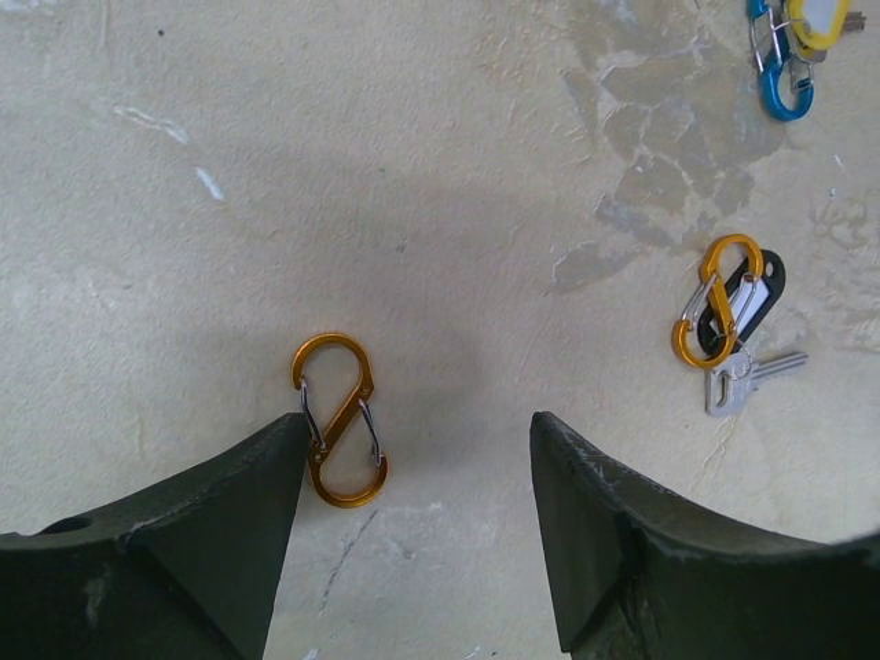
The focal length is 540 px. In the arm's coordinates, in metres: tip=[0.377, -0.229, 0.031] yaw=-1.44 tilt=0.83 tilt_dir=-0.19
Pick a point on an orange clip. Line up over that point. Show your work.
Orange clip: pixel (355, 404)
Going straight down, the gripper lands at: (402, 413)
Error right in the picture ≈ -0.015 m
Error up in the picture ≈ 0.004 m
Picture right, in the arm's axes = (cos(yaw), sin(yaw)) = (cos(-1.44), sin(-1.44)) = (0.130, -0.991)
Picture up, in the arm's axes = (-sin(yaw), cos(yaw)) = (0.991, 0.130)
Move = error right × picture right + error up × picture up = -0.015 × (0.130, -0.991) + 0.004 × (0.991, 0.130) = (0.002, 0.015) m
Goal = tip + move = (0.377, -0.229) + (0.002, 0.015) = (0.379, -0.214) m
Length of the move = √(0.002² + 0.015²) = 0.015 m
Lined up before moving (within 0.02 m)? 0.015 < 0.02, so yes
